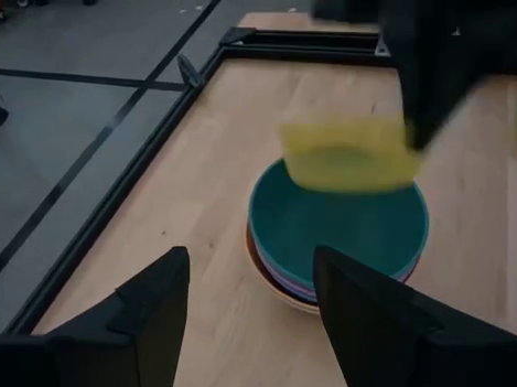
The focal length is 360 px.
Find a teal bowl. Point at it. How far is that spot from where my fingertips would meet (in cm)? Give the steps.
Where the fingertips would meet: pixel (255, 264), depth ~ 11.0 cm
Teal bowl: pixel (372, 225), depth ~ 34.7 cm
Ahead = object depth - fingertip depth = 34.7 - 11.0 = 23.7 cm
Right of the fingertips ~ 13.6 cm
Down from the fingertips ~ 0.4 cm
Distance = sqrt(ahead**2 + right**2 + down**2) = sqrt(23.7**2 + 13.6**2 + 0.4**2) = 27.3 cm
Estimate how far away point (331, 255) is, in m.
0.098
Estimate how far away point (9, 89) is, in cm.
239.4
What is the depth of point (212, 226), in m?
0.475
